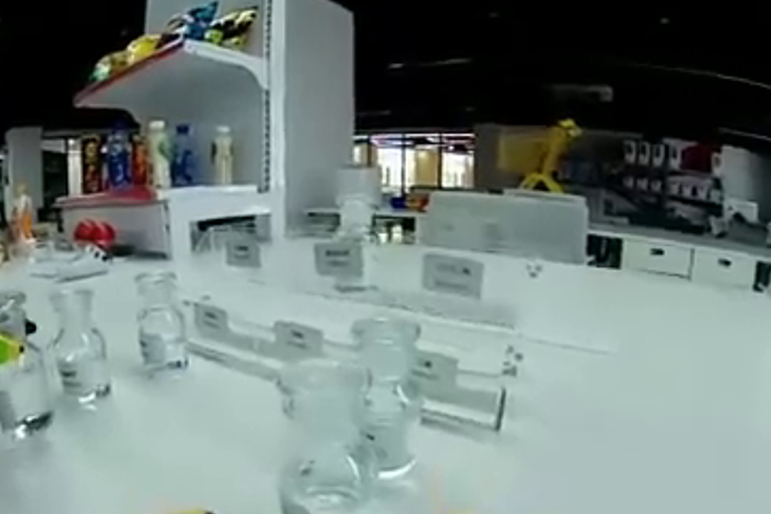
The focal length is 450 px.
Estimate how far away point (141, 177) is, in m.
1.195
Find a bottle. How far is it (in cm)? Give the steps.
Position in the image: (323, 476)
Edge pixels: (287, 460), (366, 460)
Apparent span = 366 - 287 = 79 px
True span ~ 3.3 cm
Depth = focal length * true span / apparent span = 450 * 3.3 / 79 = 18.8 cm
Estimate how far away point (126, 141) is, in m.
1.128
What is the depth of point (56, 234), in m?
1.375
